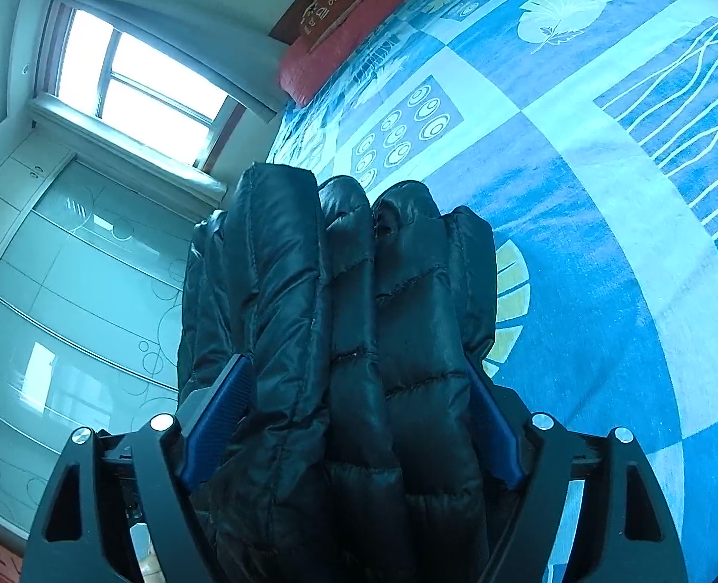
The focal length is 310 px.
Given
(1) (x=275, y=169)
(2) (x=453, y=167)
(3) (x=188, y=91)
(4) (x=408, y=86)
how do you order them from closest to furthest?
(1) (x=275, y=169)
(2) (x=453, y=167)
(4) (x=408, y=86)
(3) (x=188, y=91)

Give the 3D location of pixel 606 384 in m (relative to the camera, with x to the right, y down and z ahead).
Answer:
(0.095, 0.037, 0.088)

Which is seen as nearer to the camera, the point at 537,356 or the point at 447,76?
the point at 537,356

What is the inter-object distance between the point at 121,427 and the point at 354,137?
82.21 inches

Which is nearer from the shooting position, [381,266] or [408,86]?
[381,266]

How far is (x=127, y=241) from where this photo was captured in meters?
1.87

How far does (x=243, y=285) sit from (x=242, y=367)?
0.05 metres

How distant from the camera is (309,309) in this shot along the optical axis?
11.8cm

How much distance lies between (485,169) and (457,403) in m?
0.17

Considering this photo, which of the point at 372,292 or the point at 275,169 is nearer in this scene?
the point at 372,292

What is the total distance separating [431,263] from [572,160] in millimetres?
111

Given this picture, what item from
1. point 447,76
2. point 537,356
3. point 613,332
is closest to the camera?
point 613,332

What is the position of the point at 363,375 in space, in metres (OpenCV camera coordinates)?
(0.002, 0.029, 0.104)

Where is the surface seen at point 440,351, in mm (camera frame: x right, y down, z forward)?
(26, 19, 95)

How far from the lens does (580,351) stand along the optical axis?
4.09 inches

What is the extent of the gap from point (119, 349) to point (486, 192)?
2.22 m

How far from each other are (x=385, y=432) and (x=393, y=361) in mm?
25

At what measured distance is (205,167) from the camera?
196.7 centimetres

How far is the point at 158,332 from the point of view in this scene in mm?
1823

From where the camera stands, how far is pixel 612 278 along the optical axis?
100 mm

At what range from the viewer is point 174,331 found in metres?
1.91

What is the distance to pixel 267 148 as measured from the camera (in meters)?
1.83

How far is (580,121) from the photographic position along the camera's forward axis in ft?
0.42
